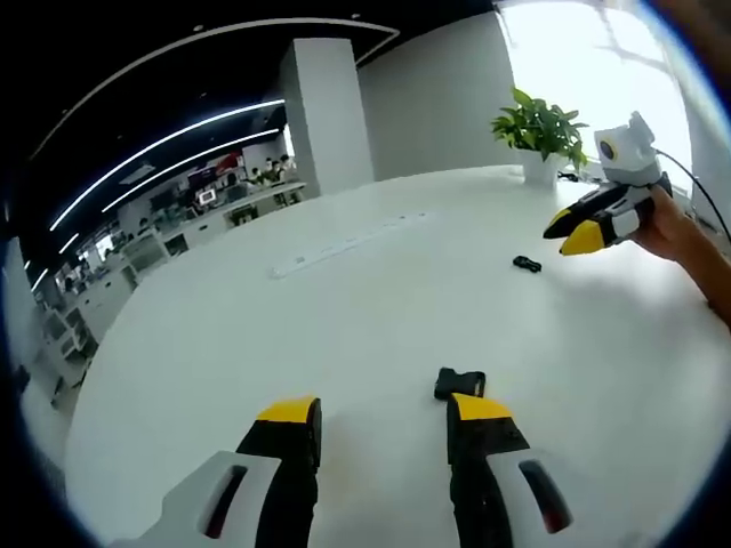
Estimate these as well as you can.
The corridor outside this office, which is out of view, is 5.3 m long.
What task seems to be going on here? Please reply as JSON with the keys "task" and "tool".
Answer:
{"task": "handling small black objects on a white table", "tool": "a pair of grippers with yellow-tipped jaws"}
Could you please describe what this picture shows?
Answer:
A wide-angle view from a gripper with yellow-tipped jaws shows a white table with small black objects on it, while a hand holds a second, similar gripper on the right and an office stretches into the background.
The spot at column 262, row 404 or the spot at column 237, row 179: which one is farther away from the camera?
Answer:
spot at column 237, row 179
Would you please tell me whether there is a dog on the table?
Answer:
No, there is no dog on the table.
In the actual world, the white round table @ column 343, row 331 is how far from the spot at column 519, row 331 in inches? Number only.
Answer:
5.4
I'd like the distance from the camera to the potted plant @ column 545, row 131. Give it in inches. Number only.
Answer:
20.4
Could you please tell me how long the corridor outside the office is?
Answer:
It is 5.3 m long.
closer one? the point @ column 347, row 241 / the white round table @ column 343, row 331
Answer:
white round table
